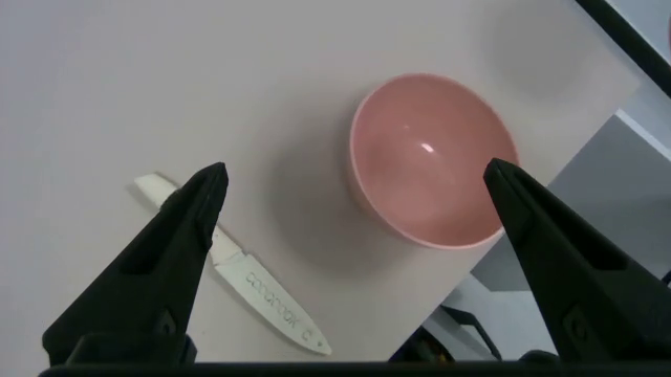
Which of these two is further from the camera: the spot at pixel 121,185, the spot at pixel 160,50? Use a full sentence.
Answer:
When the spot at pixel 121,185 and the spot at pixel 160,50 are compared by camera distance, the farther is the spot at pixel 160,50.
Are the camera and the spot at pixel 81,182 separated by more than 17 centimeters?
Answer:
Yes
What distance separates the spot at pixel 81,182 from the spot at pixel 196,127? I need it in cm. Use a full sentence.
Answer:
From the spot at pixel 81,182 to the spot at pixel 196,127 it is 10.1 centimeters.
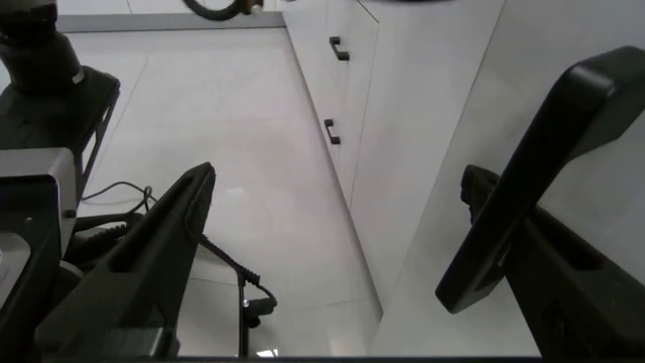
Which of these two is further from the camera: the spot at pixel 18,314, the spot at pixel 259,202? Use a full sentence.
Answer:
When the spot at pixel 18,314 and the spot at pixel 259,202 are compared by camera distance, the farther is the spot at pixel 259,202.
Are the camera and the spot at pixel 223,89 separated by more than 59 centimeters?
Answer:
Yes
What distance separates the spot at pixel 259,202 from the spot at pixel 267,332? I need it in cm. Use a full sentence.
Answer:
From the spot at pixel 259,202 to the spot at pixel 267,332 it is 37.3 centimeters.
